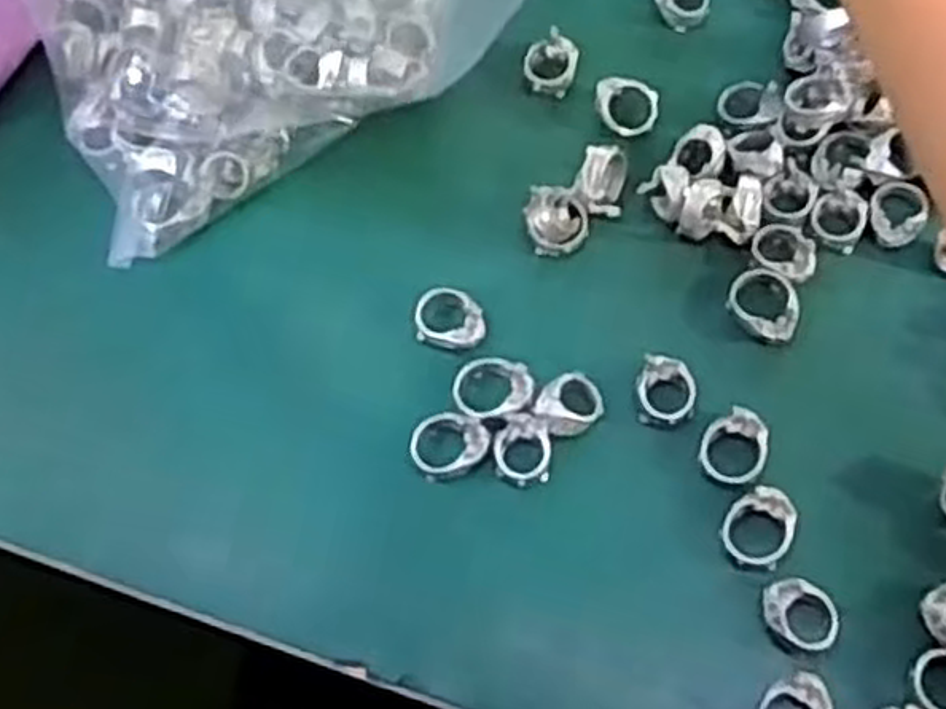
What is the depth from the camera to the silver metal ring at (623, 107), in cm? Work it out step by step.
Edges: (594, 107), (659, 107)
Physical size across the view ≈ 3.0 cm
Apparent size = 659 - 594 = 65 px
Focal length ≈ 1110 px
Distance = focal length × physical size / apparent size = 1110 × 3.0 / 65 = 51.2 cm
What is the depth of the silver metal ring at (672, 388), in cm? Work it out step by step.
Edges: (664, 355), (664, 427)
Physical size across the view ≈ 2.9 cm
Apparent size = 427 - 355 = 72 px
Distance = focal length × physical size / apparent size = 1110 × 2.9 / 72 = 44.7 cm
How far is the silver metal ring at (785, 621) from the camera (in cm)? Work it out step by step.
Edges: (761, 615), (840, 615)
Physical size across the view ≈ 2.9 cm
Apparent size = 840 - 761 = 79 px
Distance = focal length × physical size / apparent size = 1110 × 2.9 / 79 = 40.7 cm
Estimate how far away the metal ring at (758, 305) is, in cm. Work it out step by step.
Edges: (764, 267), (764, 343)
Physical size across the view ≈ 3.2 cm
Apparent size = 343 - 267 = 76 px
Distance = focal length × physical size / apparent size = 1110 × 3.2 / 76 = 46.7 cm
